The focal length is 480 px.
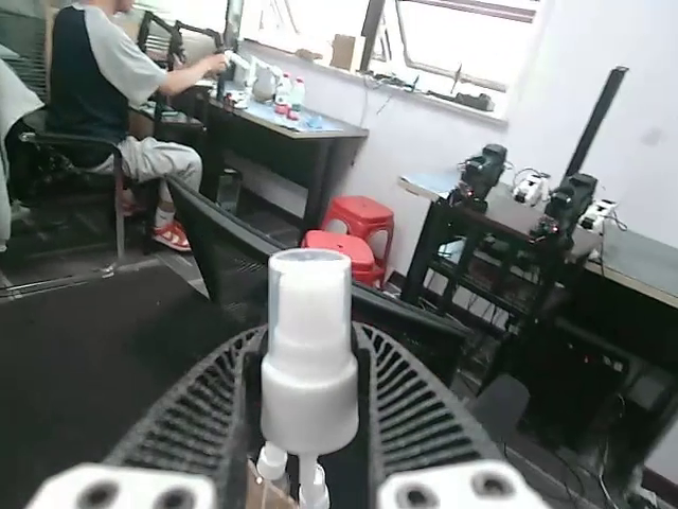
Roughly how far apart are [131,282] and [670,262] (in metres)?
1.452

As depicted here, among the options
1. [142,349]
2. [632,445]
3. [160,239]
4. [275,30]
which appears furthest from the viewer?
[275,30]

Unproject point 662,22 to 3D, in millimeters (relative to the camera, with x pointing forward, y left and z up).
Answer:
(1514, -1049, 724)

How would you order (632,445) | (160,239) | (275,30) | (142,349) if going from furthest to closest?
1. (275,30)
2. (160,239)
3. (632,445)
4. (142,349)

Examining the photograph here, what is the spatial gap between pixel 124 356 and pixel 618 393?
1.470m

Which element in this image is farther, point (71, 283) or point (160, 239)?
point (160, 239)

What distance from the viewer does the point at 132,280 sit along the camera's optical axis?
0.740 m

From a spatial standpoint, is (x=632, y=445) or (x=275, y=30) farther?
(x=275, y=30)

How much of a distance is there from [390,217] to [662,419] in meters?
1.221

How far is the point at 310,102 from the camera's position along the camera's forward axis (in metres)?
2.475

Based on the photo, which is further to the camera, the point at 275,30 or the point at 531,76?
the point at 275,30

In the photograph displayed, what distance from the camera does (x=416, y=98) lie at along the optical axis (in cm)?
212.3

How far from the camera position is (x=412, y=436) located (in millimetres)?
88

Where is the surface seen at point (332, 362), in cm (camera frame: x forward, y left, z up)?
(11.6, 0.0, -2.7)

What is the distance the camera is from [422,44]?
2.122 metres

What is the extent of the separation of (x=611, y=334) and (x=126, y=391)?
1406 mm

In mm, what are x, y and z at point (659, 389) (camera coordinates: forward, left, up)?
(1405, -957, -405)

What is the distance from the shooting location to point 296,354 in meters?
0.114

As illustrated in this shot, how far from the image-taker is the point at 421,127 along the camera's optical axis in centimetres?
213.3

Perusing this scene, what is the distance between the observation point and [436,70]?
82.50 inches

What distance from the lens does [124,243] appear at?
6.622 ft

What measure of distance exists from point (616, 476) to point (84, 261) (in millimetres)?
1989
